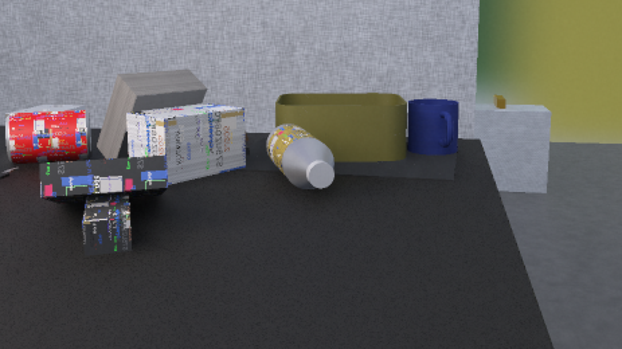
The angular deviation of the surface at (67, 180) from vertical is 17°.
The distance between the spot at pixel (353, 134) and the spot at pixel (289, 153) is 19 centimetres.
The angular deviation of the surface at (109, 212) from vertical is 89°.
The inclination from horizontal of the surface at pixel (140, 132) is 90°.
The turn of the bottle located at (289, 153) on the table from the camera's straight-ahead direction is 14°.
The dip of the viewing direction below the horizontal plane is 14°.
